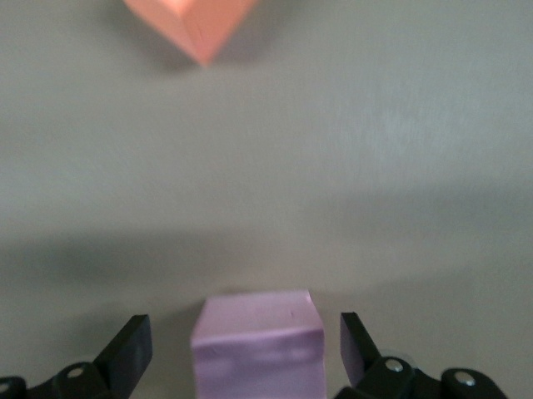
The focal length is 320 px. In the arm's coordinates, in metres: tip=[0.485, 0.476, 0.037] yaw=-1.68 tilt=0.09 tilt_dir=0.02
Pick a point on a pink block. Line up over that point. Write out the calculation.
Pink block: at (198, 25)
Where the gripper would land: (247, 317)
Gap right in the picture ≈ -0.021 m
Gap up in the picture ≈ 0.147 m
Picture right, in the arm's axes = (cos(yaw), sin(yaw)) = (cos(-1.68), sin(-1.68)) = (-0.109, -0.994)
Picture up, in the arm's axes = (-sin(yaw), cos(yaw)) = (0.994, -0.109)
Move = gap right * picture right + gap up * picture up = -0.021 * (-0.109, -0.994) + 0.147 * (0.994, -0.109) = (0.148, 0.005) m
New position = tip + move = (0.485, 0.476) + (0.148, 0.005) = (0.633, 0.481) m
Length of the move = sqrt(0.148^2 + 0.005^2) = 0.148 m
Lined up already (within 0.02 m)? 0.148 >= 0.02, so no
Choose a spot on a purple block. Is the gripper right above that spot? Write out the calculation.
Purple block: at (258, 342)
Where the gripper would land: (247, 317)
Gap right in the picture ≈ 0.006 m
Gap up in the picture ≈ -0.004 m
Picture right, in the arm's axes = (cos(yaw), sin(yaw)) = (cos(-1.68), sin(-1.68)) = (-0.109, -0.994)
Picture up, in the arm's axes = (-sin(yaw), cos(yaw)) = (0.994, -0.109)
Move = gap right * picture right + gap up * picture up = 0.006 * (-0.109, -0.994) + (-0.004) * (0.994, -0.109) = (-0.005, -0.006) m
New position = tip + move = (0.485, 0.476) + (-0.005, -0.006) = (0.480, 0.470) m
Length of the move = sqrt((-0.005)^2 + (-0.006)^2) = 0.008 m
Lined up (within 0.02 m)? 0.008 < 0.02, so yes
